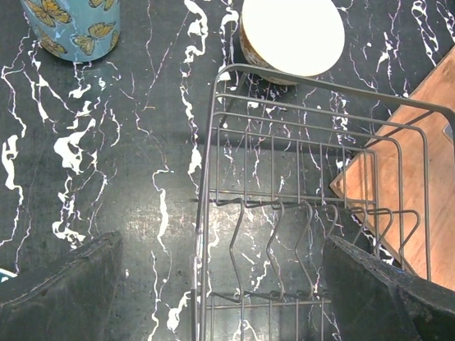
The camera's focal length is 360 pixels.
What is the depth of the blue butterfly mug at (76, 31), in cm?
32.2
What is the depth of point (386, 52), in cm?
47.2
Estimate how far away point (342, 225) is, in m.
0.412
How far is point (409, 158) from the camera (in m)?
0.437
